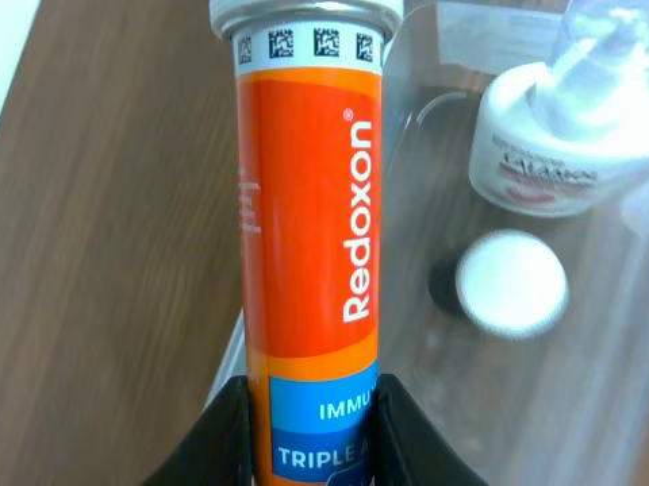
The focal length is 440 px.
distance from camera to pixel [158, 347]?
~29.8 cm

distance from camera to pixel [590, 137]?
~15.3 cm

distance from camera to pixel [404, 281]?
~25.5 cm

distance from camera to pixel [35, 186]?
~35.9 cm

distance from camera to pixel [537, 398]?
~22.5 cm

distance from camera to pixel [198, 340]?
~29.0 cm

